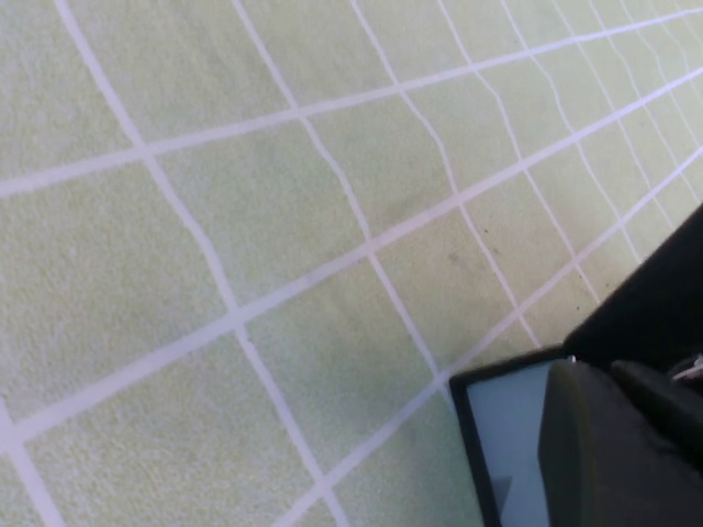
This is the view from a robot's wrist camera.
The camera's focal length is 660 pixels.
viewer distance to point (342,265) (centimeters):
16.2
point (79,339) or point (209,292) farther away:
point (209,292)
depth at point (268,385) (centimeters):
13.7
